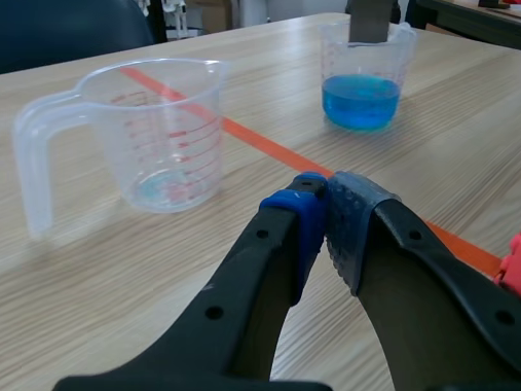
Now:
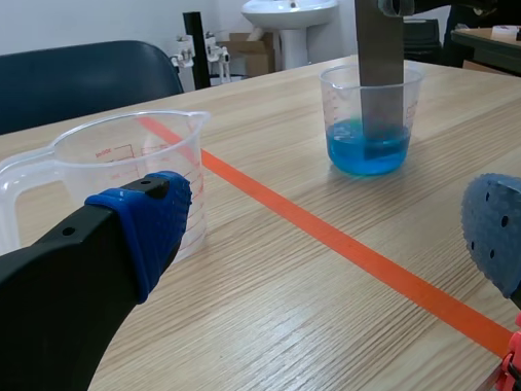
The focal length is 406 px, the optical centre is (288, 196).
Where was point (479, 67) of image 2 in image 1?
[441, 30]
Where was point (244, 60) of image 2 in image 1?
[200, 12]
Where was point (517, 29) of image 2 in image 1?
out of view
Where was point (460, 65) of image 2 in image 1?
[424, 27]
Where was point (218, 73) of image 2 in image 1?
[174, 25]
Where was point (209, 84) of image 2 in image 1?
[165, 37]
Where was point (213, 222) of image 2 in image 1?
[222, 170]
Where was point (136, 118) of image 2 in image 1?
[150, 65]
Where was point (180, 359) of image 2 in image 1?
hidden
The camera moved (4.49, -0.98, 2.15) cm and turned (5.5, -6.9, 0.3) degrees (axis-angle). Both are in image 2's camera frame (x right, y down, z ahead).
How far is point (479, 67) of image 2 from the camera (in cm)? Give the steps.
Match in image 1: (441, 30)
Lens distortion: small
With the camera's turn undone = (441, 30) rotated by (-5.5, 6.9, -0.3) degrees = (492, 65)
Parallax in x = 492 − 479 = 13 px
Pixels from centre = 492 − 288 = 204 px
Depth = (focal length × move right − pixels from centre × move ahead) ÷ parallax = (406 × 4.49 − 204 × 2.15) ÷ 13 = (1822.94 − 438.6) ÷ 13 = 1384.34 ÷ 13 = 106.5 cm
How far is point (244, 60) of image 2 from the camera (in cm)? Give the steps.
Match in image 1: (200, 12)
Lens distortion: small
With the camera's turn undone = (200, 12) rotated by (-5.5, 6.9, -0.3) degrees = (252, 60)
Parallax in x = 252 − 244 = 8 px, too small to triangulate
Depth ≈ 281.8 cm
